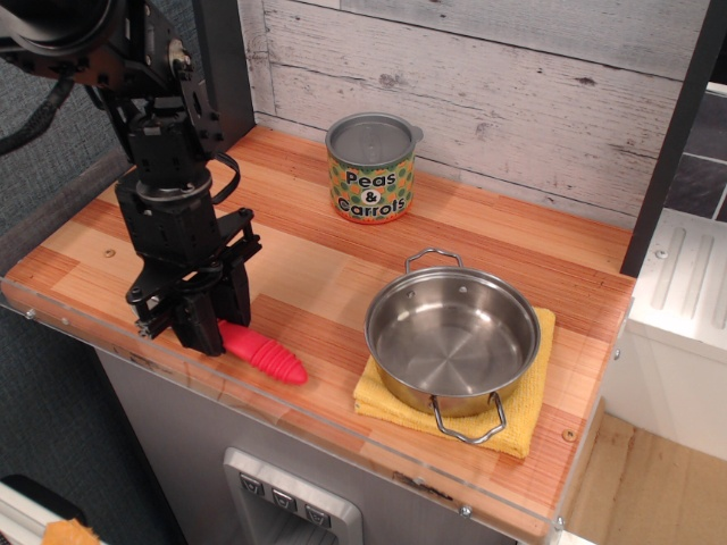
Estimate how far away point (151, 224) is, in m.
0.382
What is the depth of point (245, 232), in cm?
43.5
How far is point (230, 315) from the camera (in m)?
0.438
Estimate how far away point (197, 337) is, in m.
0.401
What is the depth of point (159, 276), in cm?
37.8
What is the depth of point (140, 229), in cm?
39.0
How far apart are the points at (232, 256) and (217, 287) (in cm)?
2.9
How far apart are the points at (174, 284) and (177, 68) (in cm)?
12.2
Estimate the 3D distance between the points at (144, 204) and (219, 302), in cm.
8.7
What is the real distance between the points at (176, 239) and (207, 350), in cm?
7.3
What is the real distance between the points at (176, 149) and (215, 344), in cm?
12.3
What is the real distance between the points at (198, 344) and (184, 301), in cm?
4.4
